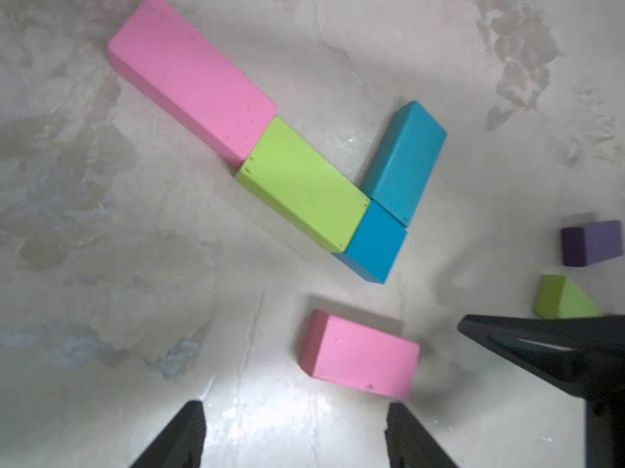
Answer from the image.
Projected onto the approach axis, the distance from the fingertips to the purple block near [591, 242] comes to 14 cm.
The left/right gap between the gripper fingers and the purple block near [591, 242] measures 23 cm to the right.
